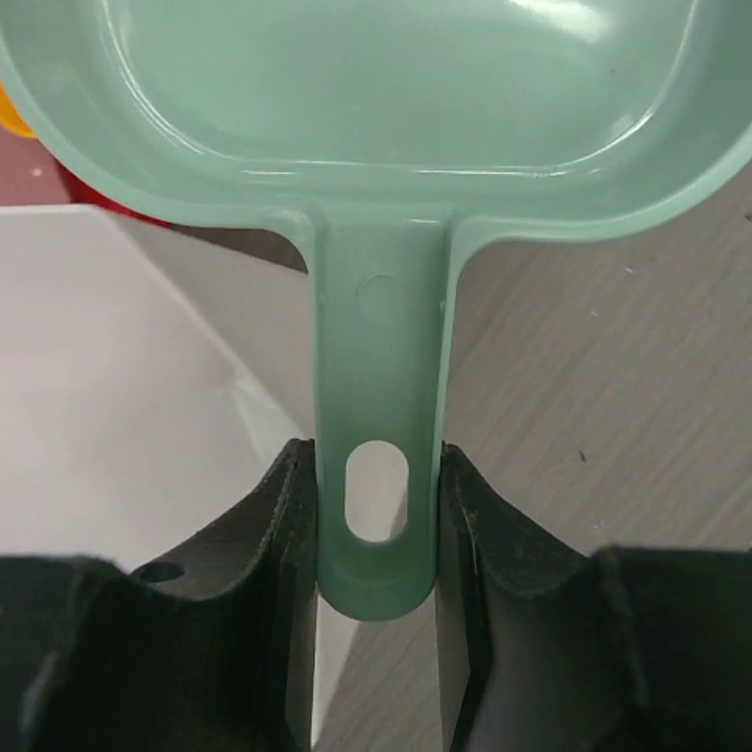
**Question:** Along the viewing direction, how far away is the green dustpan at (x=395, y=133)? A rough figure will do.
**Answer:** 5 inches

**Question:** Along the viewing direction, how far away is the handle at (x=381, y=274)? A rough figure will do.
**Answer:** 4 inches

**Question:** Does the handle at (x=381, y=274) fit in 2 inches of space side to side? Answer yes or no.
**Answer:** yes

